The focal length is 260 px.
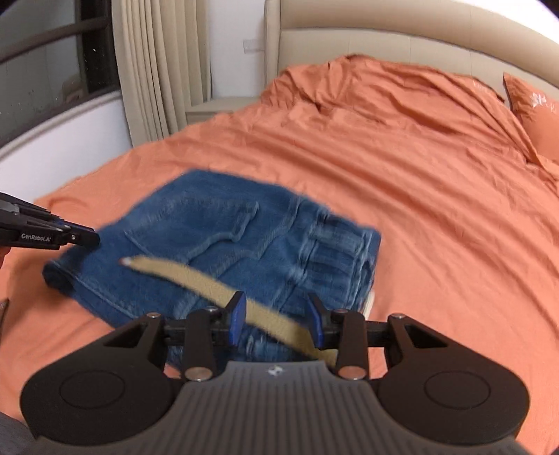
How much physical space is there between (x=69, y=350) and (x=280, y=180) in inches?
14.54

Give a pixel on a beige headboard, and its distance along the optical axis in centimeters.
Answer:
(402, 42), 79.9 centimeters

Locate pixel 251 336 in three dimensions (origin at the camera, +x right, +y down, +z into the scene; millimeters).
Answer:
(-19, 71, 176)

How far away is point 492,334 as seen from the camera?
18.5 cm

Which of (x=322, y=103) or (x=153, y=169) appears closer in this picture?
(x=153, y=169)

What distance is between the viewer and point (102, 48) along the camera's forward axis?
0.978 meters

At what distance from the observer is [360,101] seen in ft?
2.294

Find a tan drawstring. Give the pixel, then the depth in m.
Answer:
(210,287), 0.202 m

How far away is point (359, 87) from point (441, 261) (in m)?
0.674

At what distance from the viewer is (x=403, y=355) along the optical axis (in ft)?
0.201

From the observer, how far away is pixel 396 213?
1.091 ft

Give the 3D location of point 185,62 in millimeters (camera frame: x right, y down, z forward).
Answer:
(-527, -999, 1195)

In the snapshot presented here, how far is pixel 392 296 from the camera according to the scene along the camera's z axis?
241 millimetres

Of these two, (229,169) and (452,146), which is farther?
(452,146)

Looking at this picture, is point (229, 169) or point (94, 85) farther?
point (94, 85)

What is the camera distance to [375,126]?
60.5 cm

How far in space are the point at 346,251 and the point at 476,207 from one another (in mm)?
294

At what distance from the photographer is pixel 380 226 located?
12.77 inches

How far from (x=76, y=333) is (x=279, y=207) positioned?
10.51 inches
